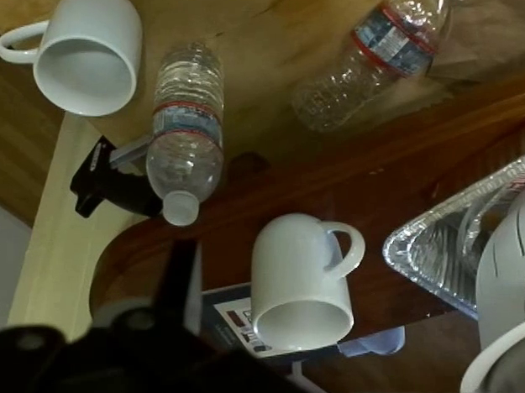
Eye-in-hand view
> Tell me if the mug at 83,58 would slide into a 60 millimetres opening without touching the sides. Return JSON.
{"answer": false}
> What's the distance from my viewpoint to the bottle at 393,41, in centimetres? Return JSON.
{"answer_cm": 54.1}
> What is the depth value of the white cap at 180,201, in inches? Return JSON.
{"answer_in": 18.8}
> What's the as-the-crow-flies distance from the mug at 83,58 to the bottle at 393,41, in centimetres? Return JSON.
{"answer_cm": 27.4}
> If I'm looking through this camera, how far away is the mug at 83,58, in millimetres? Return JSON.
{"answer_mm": 546}
